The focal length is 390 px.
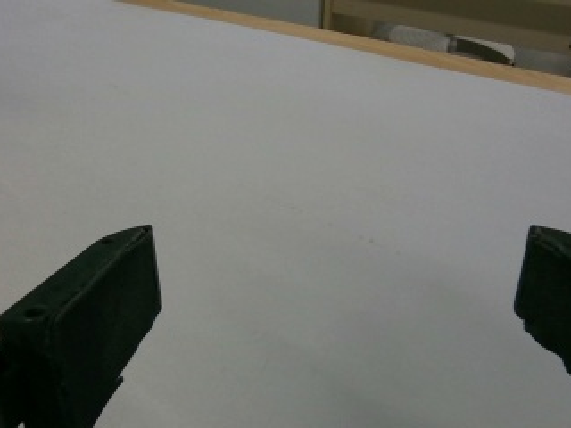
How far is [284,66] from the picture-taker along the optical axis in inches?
13.71

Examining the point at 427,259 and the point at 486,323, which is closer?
the point at 486,323

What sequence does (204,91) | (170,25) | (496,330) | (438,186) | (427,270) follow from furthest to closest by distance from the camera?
(170,25)
(204,91)
(438,186)
(427,270)
(496,330)

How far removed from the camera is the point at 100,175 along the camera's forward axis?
0.773 feet

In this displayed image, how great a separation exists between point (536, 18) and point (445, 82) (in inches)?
42.81

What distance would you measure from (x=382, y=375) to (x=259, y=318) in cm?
5.4

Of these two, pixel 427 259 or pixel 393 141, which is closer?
pixel 427 259

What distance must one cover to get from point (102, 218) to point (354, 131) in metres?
0.17

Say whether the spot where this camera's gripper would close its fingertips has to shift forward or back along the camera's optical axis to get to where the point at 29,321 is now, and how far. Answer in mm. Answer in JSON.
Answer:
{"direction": "back", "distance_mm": 54}

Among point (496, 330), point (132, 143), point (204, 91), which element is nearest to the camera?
point (496, 330)

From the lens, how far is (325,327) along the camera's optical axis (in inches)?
6.31

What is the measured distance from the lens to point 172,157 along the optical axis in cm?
24.8

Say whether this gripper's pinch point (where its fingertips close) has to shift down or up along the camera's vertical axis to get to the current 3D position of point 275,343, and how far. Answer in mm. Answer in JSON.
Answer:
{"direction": "down", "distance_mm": 45}

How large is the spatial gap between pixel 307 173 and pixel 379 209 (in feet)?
0.16

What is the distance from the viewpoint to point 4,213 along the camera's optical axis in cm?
21.2

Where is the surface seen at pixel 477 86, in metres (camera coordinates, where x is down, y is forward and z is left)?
(-0.108, 0.321, -0.163)

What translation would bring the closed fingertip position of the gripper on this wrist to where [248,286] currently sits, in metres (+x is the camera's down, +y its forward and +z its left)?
(0.026, 0.064, 0.030)

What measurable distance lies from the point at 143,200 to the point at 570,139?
28.4 centimetres

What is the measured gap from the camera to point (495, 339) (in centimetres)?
15.5

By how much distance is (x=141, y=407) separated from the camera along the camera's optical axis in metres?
0.14

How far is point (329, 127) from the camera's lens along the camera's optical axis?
273mm

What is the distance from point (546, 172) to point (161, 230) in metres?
0.23

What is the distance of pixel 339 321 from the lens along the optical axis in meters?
0.16

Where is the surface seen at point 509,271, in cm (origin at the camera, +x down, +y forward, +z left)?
(2.8, 17.9, -10.6)

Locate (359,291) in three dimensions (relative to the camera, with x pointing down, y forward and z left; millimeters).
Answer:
(35, 173, -33)

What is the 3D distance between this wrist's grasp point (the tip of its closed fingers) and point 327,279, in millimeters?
70
